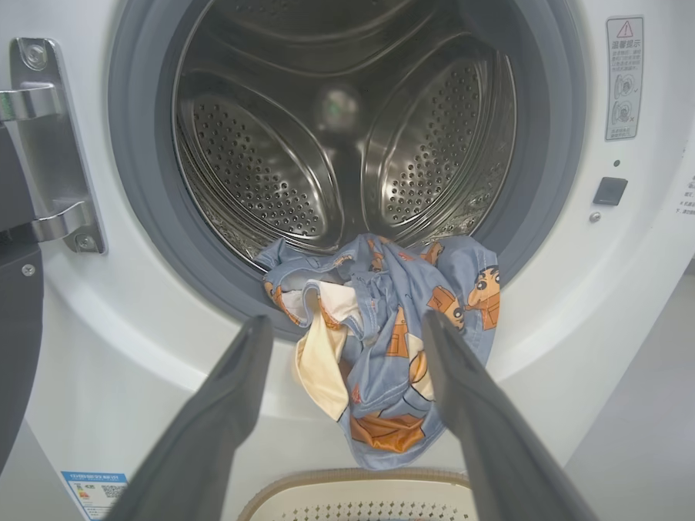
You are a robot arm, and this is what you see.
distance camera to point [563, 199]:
11.6 inches
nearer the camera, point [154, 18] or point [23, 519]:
Point [154, 18]
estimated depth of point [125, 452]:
14.5 inches
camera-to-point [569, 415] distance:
15.5 inches
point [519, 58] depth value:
10.9 inches
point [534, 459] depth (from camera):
2.3 inches
